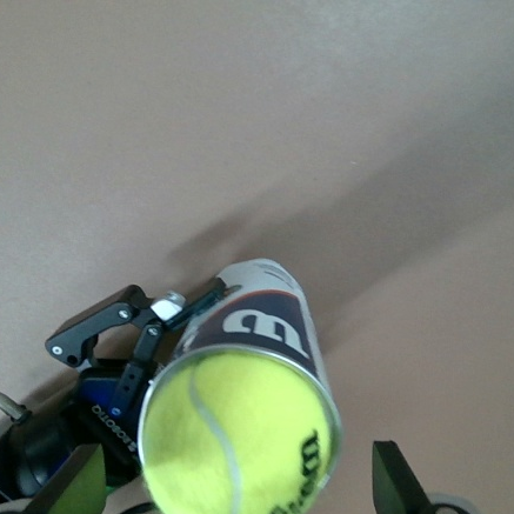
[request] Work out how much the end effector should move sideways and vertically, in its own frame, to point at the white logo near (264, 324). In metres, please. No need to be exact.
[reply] You'd move 0.01 metres to the right and 0.04 metres up.
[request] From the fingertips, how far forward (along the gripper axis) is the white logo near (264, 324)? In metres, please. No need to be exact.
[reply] Something like 0.03 metres.
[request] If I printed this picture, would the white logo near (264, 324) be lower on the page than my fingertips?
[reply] No.
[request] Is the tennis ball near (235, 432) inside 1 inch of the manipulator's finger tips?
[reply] Yes
